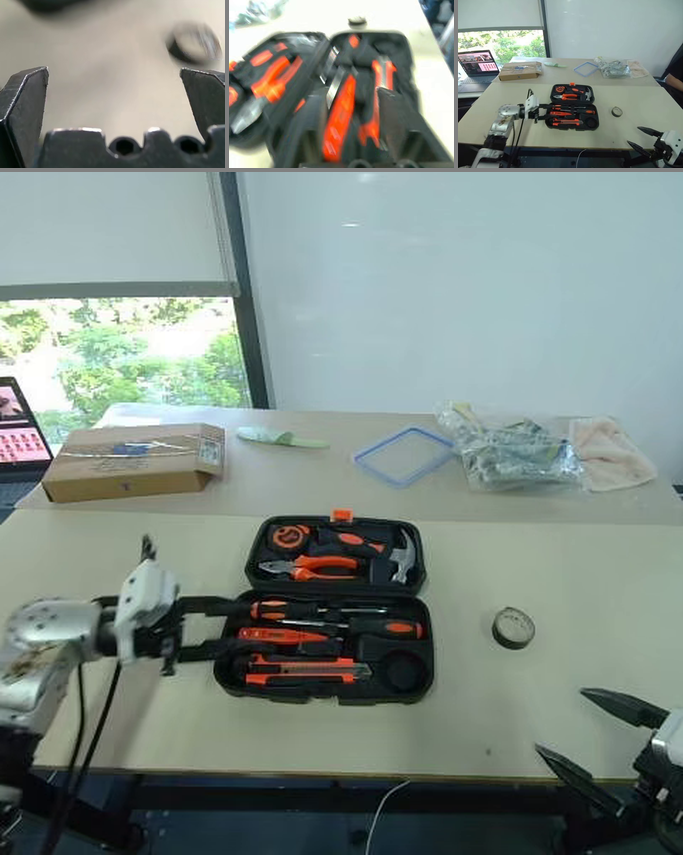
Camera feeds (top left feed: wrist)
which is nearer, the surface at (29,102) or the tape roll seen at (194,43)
surface at (29,102)

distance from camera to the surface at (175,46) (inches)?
8.5

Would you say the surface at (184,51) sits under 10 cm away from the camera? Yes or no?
no

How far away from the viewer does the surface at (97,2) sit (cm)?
22.8

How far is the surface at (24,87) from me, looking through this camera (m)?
0.071

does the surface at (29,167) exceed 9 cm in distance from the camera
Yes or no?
no

